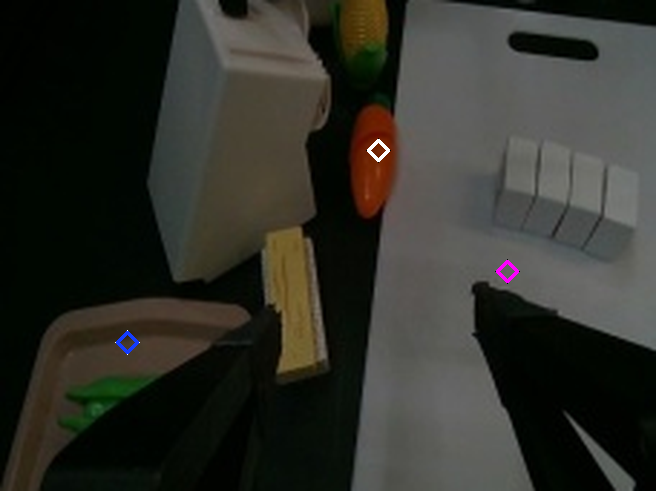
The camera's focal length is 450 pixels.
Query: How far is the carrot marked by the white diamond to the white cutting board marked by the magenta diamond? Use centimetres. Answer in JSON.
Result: {"estimate_cm": 11.3}
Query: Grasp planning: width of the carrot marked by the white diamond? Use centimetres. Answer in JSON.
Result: {"estimate_cm": 3.4}
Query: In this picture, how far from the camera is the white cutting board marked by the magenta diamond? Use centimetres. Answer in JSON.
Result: {"estimate_cm": 32.0}
